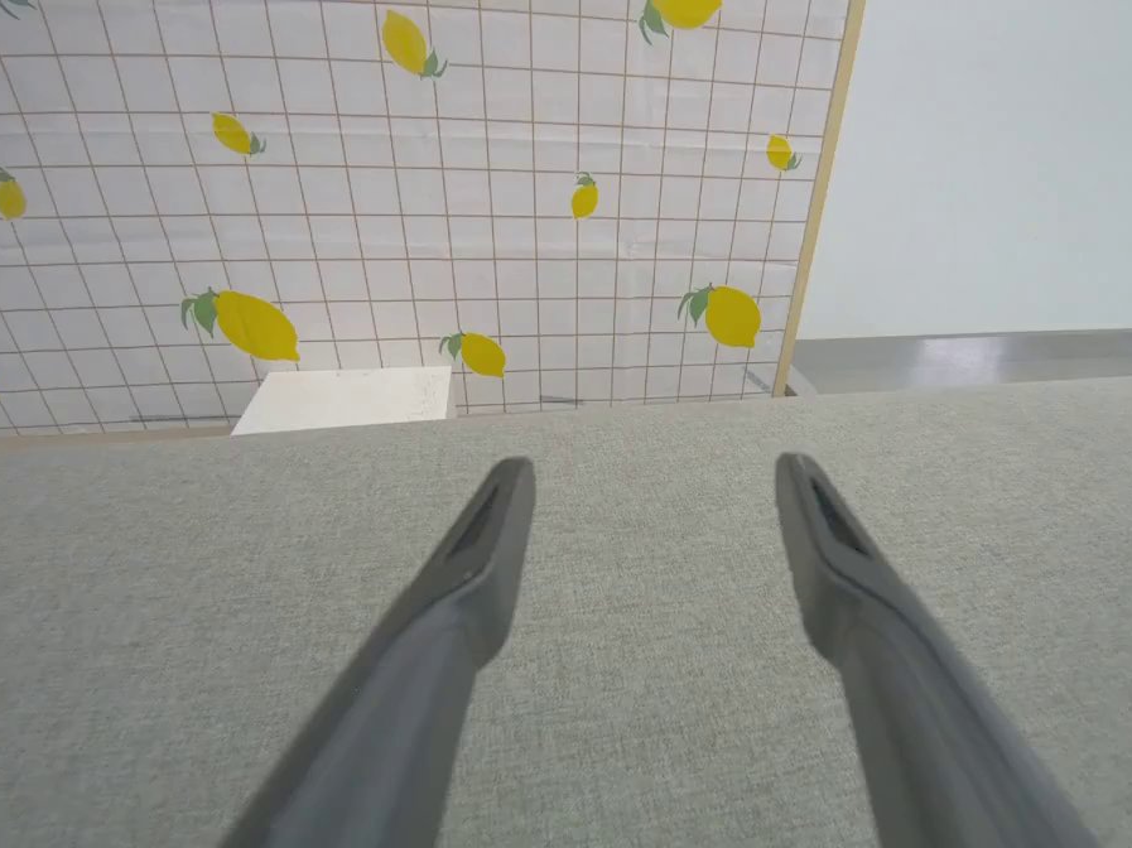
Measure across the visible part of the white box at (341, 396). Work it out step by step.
Real span ≈ 22.8 cm
Edges: (249, 403), (450, 388)
Span in pixels = √((450 - 249)² + (403 - 388)²) = 202 px
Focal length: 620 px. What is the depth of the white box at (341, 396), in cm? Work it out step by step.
Distance from the camera = focal length × real span / span in pixels = 620 × 22.8 / 202 = 70.0 cm
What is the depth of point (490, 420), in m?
0.303
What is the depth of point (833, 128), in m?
0.728
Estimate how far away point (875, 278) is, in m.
1.063
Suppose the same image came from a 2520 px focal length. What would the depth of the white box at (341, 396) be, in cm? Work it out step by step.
Distance from the camera = focal length × real span / span in pixels = 2520 × 22.8 / 202 = 284.4 cm
